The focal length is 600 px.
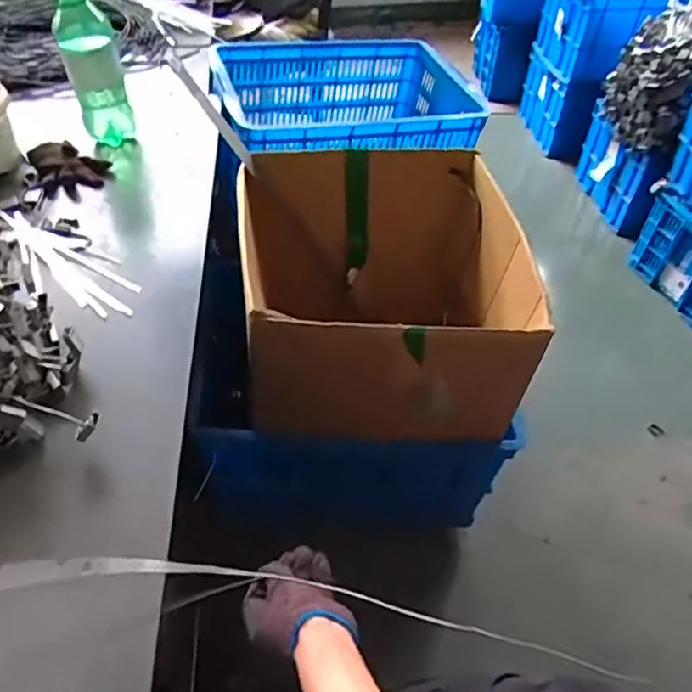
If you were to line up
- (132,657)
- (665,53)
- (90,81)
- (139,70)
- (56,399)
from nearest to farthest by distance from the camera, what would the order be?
(132,657) → (56,399) → (90,81) → (139,70) → (665,53)

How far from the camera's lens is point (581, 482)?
1.67m

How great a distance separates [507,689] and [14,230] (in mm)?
1011

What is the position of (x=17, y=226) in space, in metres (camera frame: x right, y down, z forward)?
(-0.587, -0.214, 1.026)

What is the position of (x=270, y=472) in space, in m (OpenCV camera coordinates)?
(-0.164, 0.270, 1.297)

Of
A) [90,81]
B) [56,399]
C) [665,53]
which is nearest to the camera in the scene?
[56,399]

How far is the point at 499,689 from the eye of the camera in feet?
2.19

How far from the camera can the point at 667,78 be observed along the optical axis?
2026mm

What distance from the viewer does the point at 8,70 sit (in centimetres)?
147.4

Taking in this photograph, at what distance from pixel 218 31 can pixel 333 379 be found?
1331 mm

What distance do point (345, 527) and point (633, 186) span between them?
5.676 feet

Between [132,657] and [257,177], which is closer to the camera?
[132,657]

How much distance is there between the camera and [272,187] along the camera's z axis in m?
1.23

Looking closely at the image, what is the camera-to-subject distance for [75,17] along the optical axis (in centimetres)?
112.3

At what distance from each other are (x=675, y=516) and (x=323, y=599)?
136.2 centimetres

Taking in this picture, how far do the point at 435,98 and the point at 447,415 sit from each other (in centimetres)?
111.9

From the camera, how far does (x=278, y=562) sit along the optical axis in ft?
2.20

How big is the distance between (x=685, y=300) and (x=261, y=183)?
1549 mm

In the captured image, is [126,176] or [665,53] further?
[665,53]

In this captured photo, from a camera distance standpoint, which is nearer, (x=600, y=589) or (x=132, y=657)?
(x=132, y=657)

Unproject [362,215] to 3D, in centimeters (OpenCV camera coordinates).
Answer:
(3.3, -28.8, 131.2)

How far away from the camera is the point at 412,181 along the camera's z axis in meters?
1.24

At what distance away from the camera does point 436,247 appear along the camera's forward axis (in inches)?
51.35
